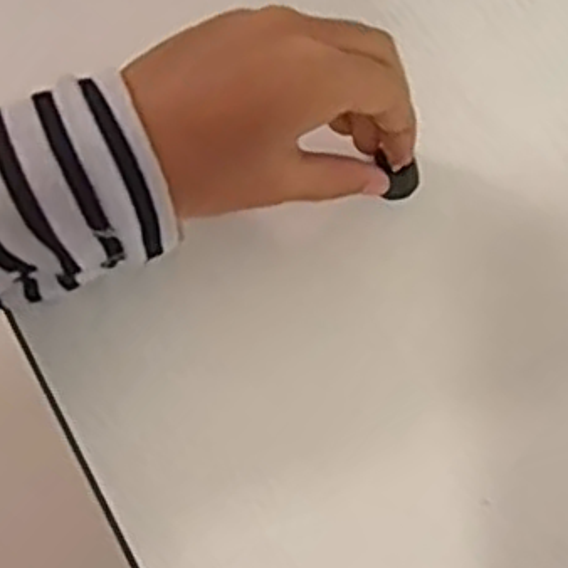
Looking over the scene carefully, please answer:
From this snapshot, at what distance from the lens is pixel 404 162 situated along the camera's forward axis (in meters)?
0.364

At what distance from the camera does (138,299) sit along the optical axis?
14.34 inches

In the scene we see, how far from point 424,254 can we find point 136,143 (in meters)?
0.122

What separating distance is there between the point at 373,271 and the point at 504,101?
94mm

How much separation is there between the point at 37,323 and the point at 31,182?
7.9 centimetres

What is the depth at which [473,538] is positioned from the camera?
32.1cm

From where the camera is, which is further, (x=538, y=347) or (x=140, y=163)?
(x=538, y=347)

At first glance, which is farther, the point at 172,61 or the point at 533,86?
the point at 533,86

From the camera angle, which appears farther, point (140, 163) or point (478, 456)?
point (478, 456)

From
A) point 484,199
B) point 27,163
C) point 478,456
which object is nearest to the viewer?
point 27,163

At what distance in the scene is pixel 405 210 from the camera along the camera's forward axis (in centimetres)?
37.8

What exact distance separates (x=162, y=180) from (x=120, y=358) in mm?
78

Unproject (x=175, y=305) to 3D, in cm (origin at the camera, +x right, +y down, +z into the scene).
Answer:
(-3.8, 0.8, 36.5)

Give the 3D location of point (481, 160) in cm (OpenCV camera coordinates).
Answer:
(7.8, -4.8, 38.5)

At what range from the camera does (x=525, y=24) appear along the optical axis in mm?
415

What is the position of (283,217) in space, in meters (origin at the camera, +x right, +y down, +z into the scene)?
(0.000, -0.025, 0.379)

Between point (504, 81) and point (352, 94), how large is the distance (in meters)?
0.112

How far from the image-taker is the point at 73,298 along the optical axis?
0.364 metres

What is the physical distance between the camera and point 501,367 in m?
0.348

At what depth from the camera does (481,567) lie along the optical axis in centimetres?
31.5

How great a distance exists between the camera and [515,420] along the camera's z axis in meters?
0.337

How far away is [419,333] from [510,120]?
0.100 metres

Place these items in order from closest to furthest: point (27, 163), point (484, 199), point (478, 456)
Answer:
point (27, 163) < point (478, 456) < point (484, 199)
